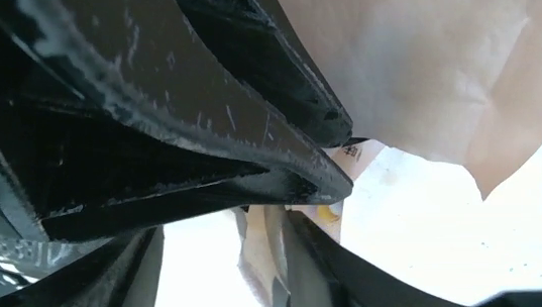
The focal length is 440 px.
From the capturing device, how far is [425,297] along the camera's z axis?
7.8 centimetres

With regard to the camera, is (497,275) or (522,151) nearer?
(522,151)

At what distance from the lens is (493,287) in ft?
0.87

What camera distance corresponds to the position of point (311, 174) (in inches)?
3.94

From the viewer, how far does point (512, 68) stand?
0.11 m

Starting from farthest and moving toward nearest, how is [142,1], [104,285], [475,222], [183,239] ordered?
[183,239] > [475,222] > [104,285] > [142,1]

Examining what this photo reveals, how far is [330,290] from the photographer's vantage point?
89 mm

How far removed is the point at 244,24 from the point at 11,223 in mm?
59

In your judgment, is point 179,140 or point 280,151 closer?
point 179,140

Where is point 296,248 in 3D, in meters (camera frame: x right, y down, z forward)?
(0.007, 0.028, 0.131)

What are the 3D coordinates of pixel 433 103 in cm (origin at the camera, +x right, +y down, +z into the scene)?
(4.5, -1.4, 12.6)

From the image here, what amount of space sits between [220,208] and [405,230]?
18.6 cm

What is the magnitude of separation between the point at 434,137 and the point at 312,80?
46 mm

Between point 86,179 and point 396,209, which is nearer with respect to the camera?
point 86,179

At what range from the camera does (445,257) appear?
269 millimetres

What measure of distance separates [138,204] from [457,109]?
9.0cm

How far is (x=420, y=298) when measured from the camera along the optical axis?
0.08 m

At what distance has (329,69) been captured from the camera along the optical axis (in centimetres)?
12.7

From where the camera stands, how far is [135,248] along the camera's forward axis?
109 millimetres

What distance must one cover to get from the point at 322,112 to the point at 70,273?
0.07 metres

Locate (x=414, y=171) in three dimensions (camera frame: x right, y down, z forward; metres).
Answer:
(0.083, 0.010, 0.262)

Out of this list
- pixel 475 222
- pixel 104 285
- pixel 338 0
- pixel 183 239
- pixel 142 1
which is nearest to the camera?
pixel 142 1
